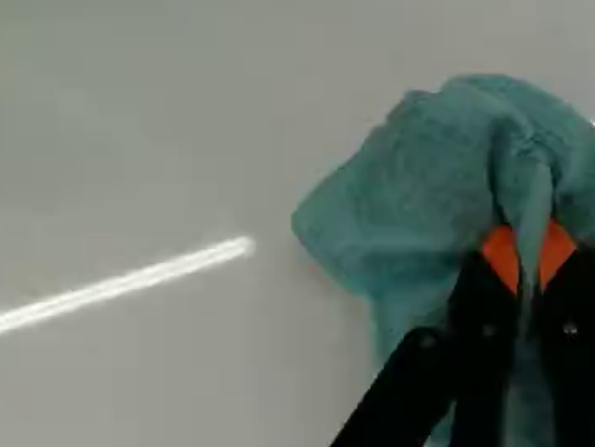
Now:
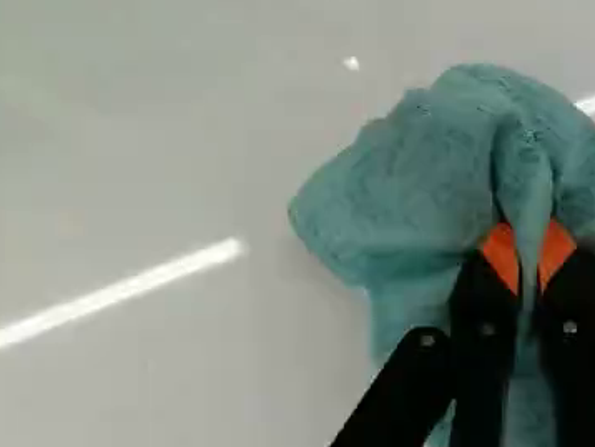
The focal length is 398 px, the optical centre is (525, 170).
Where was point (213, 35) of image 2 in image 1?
[277, 96]
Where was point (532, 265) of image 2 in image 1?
moved
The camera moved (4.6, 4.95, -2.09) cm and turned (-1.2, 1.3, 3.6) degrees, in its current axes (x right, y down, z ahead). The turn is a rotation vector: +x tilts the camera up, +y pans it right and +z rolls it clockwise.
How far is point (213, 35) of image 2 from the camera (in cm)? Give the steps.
Same point in image 1: (277, 96)
Lens distortion: small
Without the rotation = (277, 96) rotated by (1.2, -1.3, -3.6) degrees = (259, 103)
Shift in y = 103 - 35 = 68 px
Pixels from centre = 103 - 170 = -67 px
Depth = (focal length * move down - pixels from centre * move ahead) / shift = (398 * 4.95 - (-67) * (-2.09)) / 68 = (1970.1 - 140.03) / 68 = 1830.07 / 68 = 26.9 cm
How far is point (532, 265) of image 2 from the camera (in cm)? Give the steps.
Same point in image 1: it moved, so can't triangulate
Estimated depth: about 14.6 cm
